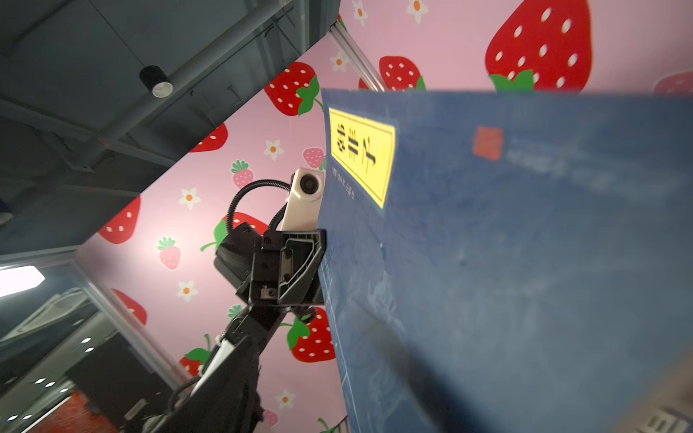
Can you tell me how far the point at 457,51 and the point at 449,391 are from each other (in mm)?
613

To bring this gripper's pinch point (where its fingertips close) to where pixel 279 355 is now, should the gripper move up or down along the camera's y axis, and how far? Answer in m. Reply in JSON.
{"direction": "down", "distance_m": 0.384}

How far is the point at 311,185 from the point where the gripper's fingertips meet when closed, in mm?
205

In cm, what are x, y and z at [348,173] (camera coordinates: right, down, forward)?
(0.3, -1.9, 12.6)

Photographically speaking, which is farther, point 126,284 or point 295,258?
point 126,284

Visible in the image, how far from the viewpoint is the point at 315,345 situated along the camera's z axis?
0.791 meters

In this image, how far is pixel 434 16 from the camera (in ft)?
1.657

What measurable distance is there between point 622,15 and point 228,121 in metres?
0.843

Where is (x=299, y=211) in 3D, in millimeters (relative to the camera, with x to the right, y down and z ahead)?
(-50, 0, 279)

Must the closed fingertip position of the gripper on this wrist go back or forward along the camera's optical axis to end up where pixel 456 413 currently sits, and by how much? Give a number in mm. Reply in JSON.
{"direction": "back", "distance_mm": 29}

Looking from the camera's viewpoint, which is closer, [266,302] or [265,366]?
[266,302]

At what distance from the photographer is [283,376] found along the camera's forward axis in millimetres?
779

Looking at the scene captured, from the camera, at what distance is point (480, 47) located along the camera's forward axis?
468 millimetres

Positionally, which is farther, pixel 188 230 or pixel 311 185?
pixel 188 230

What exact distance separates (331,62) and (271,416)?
1089 mm

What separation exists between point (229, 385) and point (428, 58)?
0.694 meters

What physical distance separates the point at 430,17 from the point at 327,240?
1.849 ft

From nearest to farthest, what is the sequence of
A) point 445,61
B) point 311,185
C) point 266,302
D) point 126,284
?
1. point 266,302
2. point 311,185
3. point 445,61
4. point 126,284

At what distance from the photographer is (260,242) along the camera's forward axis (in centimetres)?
24.9

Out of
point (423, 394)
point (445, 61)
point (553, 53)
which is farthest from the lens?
point (445, 61)

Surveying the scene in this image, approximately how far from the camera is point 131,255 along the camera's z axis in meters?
0.729

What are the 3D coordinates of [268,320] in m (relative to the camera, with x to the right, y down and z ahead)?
(-0.096, 0.132, 0.313)

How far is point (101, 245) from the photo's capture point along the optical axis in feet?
2.361

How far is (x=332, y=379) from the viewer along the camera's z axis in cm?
79.8

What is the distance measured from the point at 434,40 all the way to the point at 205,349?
1.013 m

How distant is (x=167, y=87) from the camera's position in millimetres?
1926

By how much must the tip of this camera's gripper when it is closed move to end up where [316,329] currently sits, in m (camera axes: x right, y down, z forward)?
(-0.084, 0.311, 0.698)
